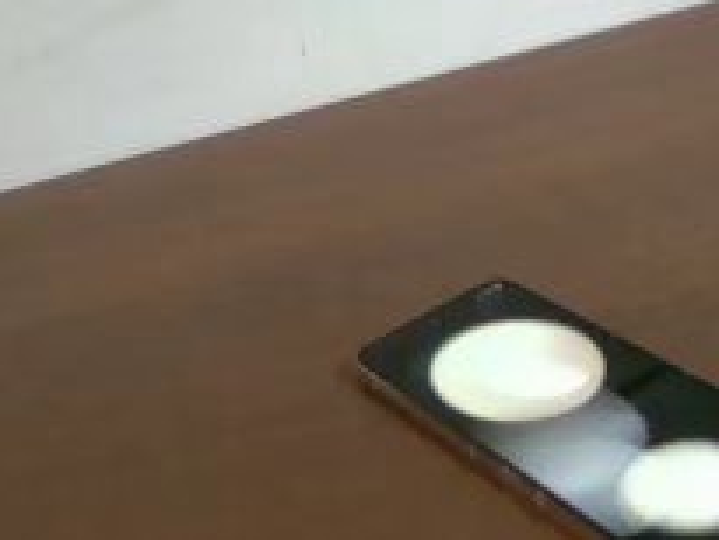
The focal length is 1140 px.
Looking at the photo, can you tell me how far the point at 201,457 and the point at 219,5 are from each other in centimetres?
28.8

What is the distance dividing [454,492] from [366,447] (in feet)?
0.125

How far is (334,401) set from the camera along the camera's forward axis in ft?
1.340

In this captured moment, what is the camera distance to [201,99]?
0.615 m

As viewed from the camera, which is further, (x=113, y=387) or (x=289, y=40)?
(x=289, y=40)

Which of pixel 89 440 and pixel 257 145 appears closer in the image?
pixel 89 440

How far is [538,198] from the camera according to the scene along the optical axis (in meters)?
0.511

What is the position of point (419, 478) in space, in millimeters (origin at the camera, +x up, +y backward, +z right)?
(-66, -368, 17)

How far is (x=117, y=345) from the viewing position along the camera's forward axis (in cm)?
46.1

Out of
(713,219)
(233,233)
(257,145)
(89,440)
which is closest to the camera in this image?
(89,440)

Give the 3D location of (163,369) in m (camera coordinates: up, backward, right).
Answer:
(-0.039, -0.441, -0.078)

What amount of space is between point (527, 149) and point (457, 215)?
64mm

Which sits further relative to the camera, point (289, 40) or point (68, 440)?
point (289, 40)

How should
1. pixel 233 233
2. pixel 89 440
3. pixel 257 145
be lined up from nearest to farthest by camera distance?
pixel 89 440
pixel 233 233
pixel 257 145

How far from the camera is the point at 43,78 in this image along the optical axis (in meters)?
0.586

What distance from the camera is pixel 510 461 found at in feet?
1.175

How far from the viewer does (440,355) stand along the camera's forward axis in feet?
1.339

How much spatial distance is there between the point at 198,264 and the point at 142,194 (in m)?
0.091

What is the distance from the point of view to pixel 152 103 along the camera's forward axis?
23.96 inches

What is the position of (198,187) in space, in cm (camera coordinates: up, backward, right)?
(4.2, -57.2, -8.3)

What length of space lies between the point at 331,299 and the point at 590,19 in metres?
0.277

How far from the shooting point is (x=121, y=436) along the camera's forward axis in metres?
0.406

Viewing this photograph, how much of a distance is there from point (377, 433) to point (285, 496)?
40 millimetres
